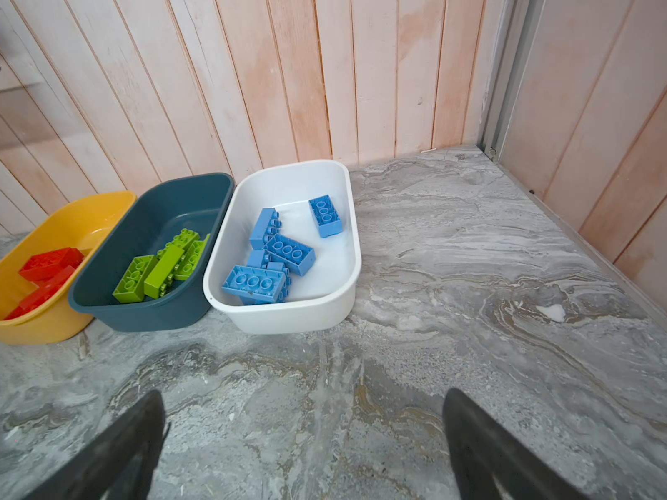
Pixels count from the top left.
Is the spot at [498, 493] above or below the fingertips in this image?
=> below
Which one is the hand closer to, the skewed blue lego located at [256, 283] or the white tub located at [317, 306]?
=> white tub
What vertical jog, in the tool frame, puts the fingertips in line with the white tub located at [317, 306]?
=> 0.070 m down
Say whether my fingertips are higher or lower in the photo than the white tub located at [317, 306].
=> lower
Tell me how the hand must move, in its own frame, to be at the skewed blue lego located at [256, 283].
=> 0.056 m to the left, then 0.084 m down, then 0.195 m forward
